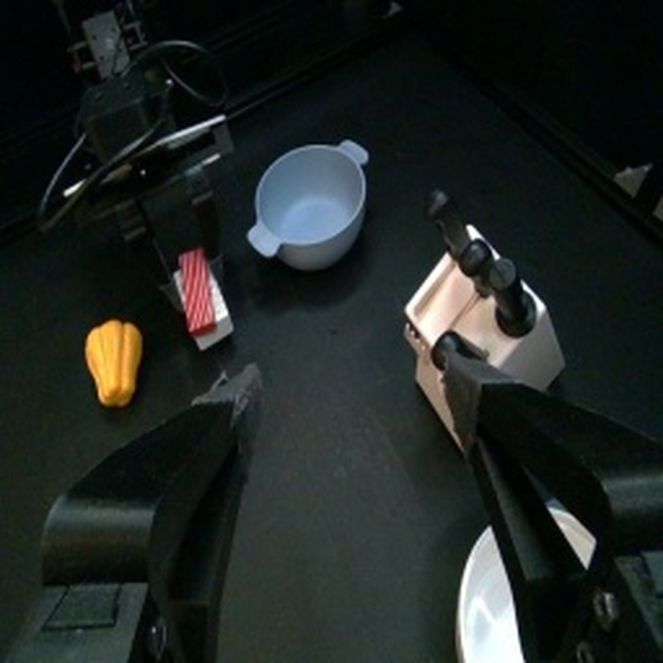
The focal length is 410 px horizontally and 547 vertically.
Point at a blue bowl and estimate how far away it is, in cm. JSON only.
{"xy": [312, 208], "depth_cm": 52.2}
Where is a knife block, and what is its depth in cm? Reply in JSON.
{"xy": [480, 312], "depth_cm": 31.8}
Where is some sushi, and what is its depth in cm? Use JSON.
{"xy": [198, 293], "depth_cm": 42.9}
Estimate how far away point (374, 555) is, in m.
0.330
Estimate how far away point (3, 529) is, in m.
0.386
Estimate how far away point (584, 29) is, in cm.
66.4
